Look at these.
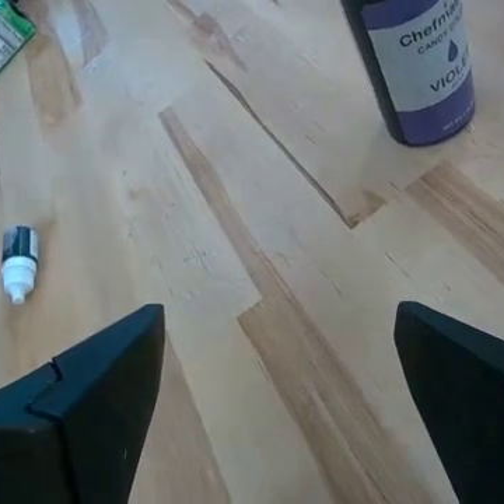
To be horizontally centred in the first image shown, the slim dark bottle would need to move left.
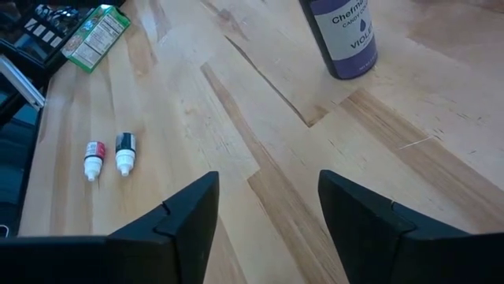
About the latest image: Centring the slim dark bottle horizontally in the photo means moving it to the left.
